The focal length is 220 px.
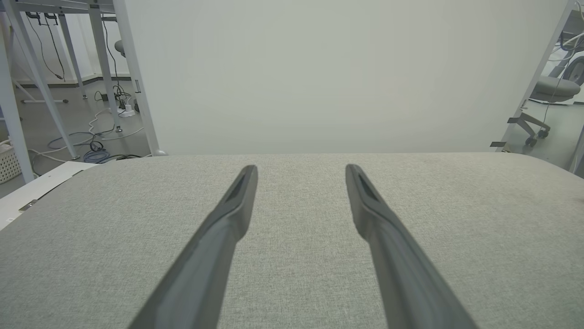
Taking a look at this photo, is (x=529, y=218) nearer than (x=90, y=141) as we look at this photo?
Yes

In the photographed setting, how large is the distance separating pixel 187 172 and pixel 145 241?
15.0cm

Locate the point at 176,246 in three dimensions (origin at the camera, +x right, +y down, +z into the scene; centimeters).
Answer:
(-12.8, 10.1, 24.8)

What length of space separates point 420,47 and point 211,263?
28.31 inches

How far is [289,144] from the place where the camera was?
0.715 metres

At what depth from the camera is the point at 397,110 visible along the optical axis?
67.7 centimetres

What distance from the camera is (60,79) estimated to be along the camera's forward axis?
2226mm

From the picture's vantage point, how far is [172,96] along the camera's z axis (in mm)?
620

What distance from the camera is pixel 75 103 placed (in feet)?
6.344

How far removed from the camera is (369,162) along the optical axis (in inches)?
17.36

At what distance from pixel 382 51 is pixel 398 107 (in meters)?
0.176

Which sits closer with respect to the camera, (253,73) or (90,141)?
(253,73)

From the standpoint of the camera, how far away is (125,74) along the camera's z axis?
238.3cm

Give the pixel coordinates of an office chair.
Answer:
(550,89)

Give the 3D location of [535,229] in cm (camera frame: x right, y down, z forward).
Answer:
(33.8, 10.1, 28.9)

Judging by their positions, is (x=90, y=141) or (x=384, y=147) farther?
(x=90, y=141)

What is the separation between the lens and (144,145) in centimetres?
131.7

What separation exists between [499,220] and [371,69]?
45.7cm
